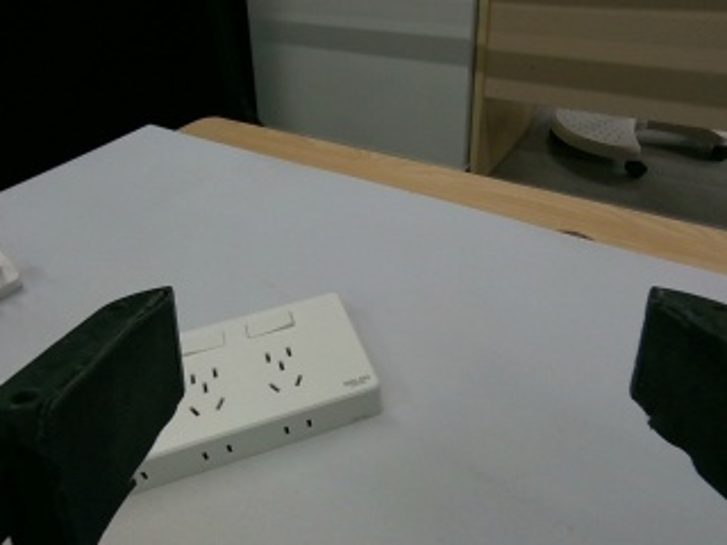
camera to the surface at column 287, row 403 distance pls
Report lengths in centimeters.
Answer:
About 26.3 cm.
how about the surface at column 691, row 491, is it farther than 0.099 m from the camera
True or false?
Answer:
True.
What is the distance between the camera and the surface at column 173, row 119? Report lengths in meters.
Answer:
About 1.253 m.
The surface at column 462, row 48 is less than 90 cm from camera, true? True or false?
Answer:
False.
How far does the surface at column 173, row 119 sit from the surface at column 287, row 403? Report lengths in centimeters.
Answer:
About 117.8 cm.
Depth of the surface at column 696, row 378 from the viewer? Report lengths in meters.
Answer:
About 0.077 m.
